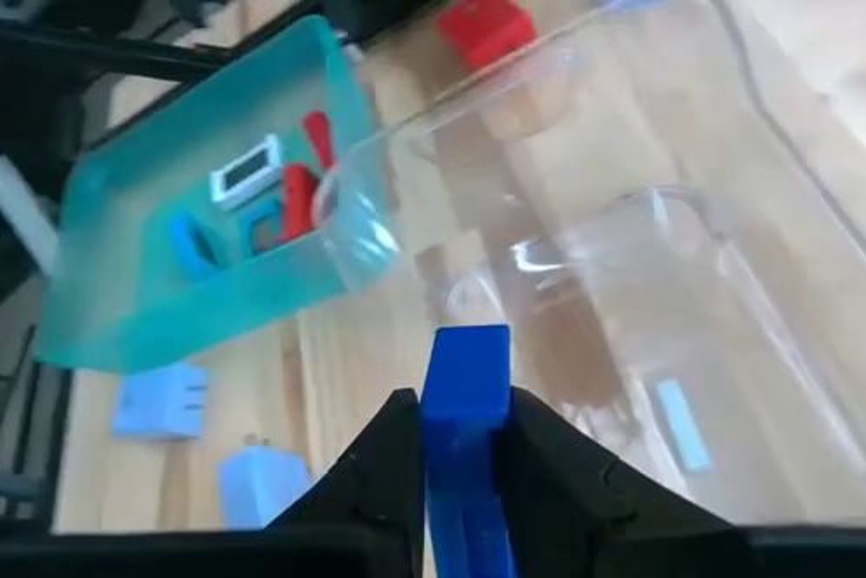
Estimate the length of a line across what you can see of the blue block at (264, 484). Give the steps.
Actual size ≈ 5.0 cm
Edges: (221, 495), (309, 473)
Apparent size = √((309 − 221)² + (495 − 473)²) = 91 px
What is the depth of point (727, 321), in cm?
24.9
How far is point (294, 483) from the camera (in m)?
0.302
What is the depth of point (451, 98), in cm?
24.3
